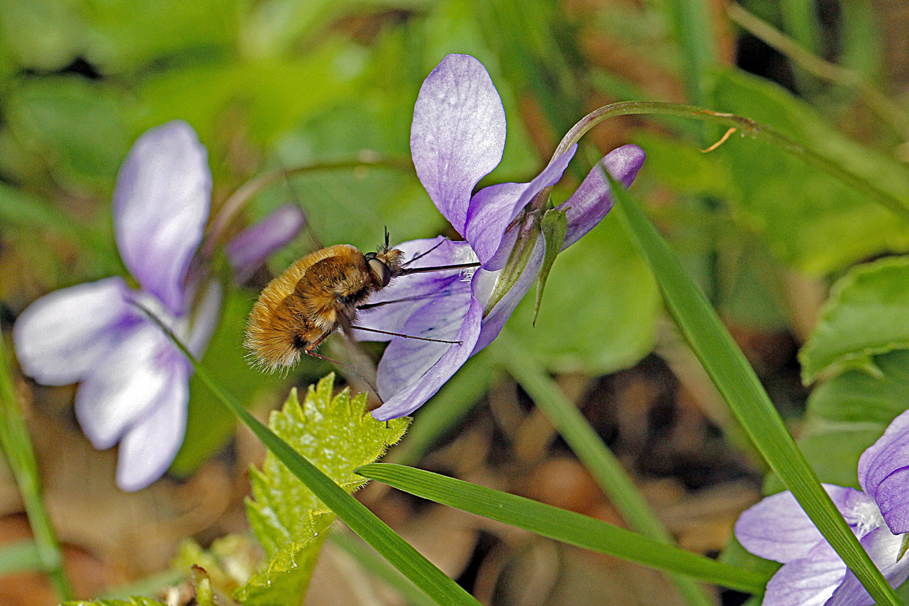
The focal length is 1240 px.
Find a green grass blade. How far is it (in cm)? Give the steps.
Position in the image: (561, 525)
Edges: (361, 467), (765, 583)
Size in the image = sqrt((765 - 361)^2 + (583 - 467)^2) = 420 px
True size ≈ 2.0 cm
Distance from the camera = focal length * true size / size in the image = 1240 * 2.0 / 420 = 5.9 cm
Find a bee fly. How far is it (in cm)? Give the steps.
Position in the image: (324, 301)
Edges: (243, 343), (444, 240)
Size in the image = sqrt((444 - 243)^2 + (343 - 240)^2) = 226 px
True size ≈ 1.2 cm
Distance from the camera = focal length * true size / size in the image = 1240 * 1.2 / 226 = 6.6 cm
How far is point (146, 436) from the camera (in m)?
0.090
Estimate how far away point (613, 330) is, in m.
0.097
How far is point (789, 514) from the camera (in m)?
0.063
